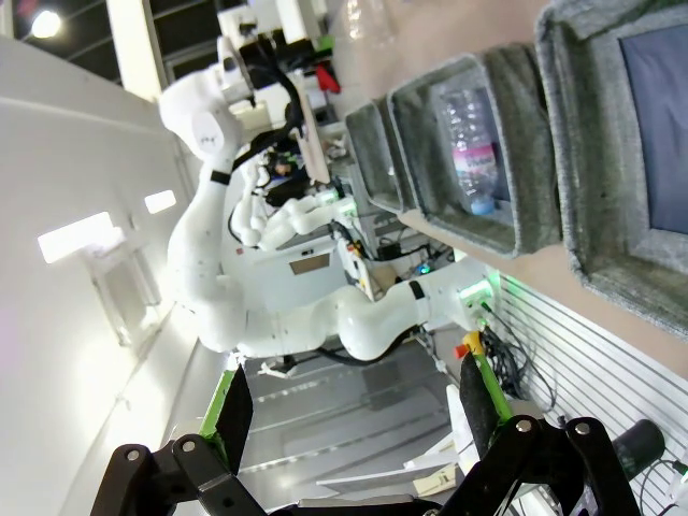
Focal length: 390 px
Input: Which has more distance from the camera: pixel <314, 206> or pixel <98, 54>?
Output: pixel <98, 54>
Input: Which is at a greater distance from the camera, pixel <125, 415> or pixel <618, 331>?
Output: pixel <125, 415>
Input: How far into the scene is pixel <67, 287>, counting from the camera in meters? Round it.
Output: 2.1 m
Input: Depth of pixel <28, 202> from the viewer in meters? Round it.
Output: 1.8 m
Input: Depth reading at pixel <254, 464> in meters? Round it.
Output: 3.5 m
